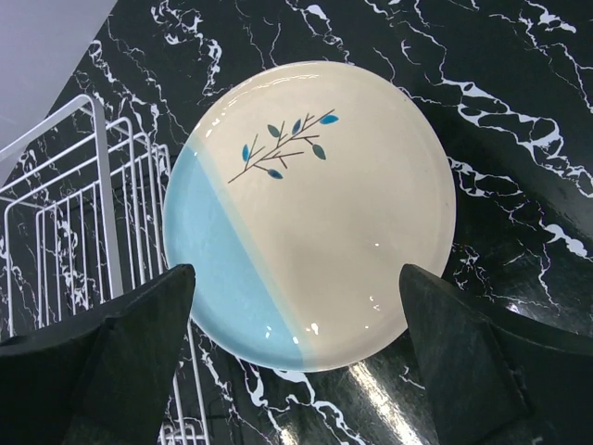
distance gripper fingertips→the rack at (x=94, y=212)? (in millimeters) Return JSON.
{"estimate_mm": 433}
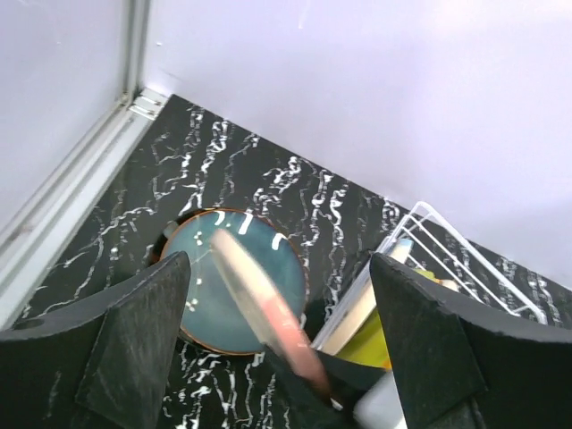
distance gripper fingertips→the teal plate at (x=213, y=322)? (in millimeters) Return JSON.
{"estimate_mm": 342}
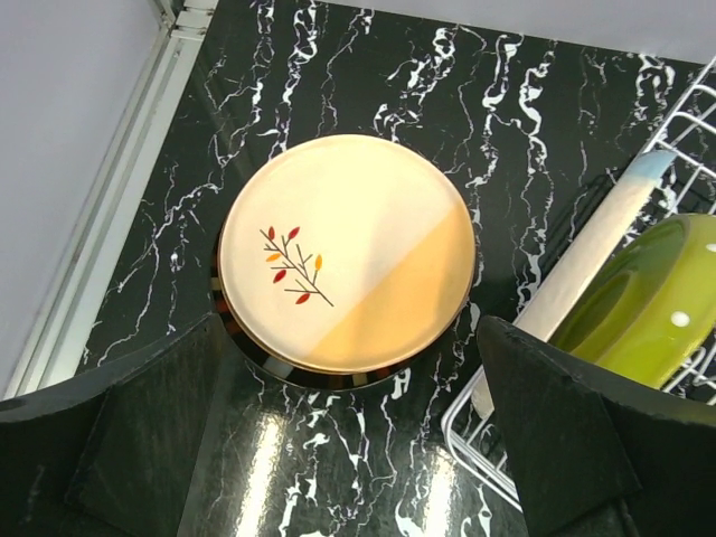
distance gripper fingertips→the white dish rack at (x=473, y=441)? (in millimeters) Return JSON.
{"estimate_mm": 275}
